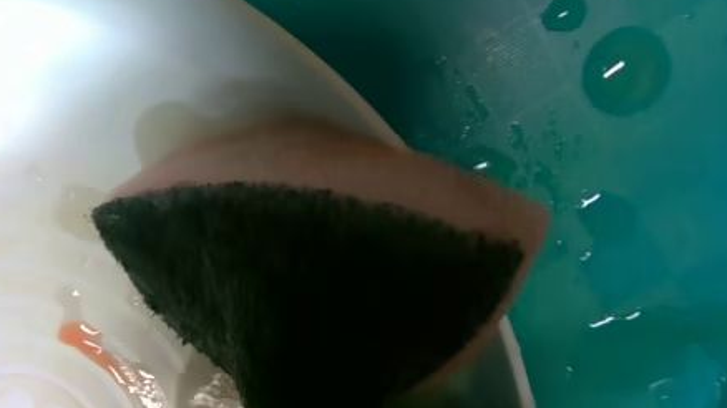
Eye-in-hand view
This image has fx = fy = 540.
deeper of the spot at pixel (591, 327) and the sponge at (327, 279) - the spot at pixel (591, 327)
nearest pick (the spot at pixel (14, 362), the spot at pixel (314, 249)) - the spot at pixel (314, 249)
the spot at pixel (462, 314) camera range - 7.0 centimetres
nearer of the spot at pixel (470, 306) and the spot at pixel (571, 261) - the spot at pixel (470, 306)
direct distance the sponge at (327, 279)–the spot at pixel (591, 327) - 5.5 centimetres
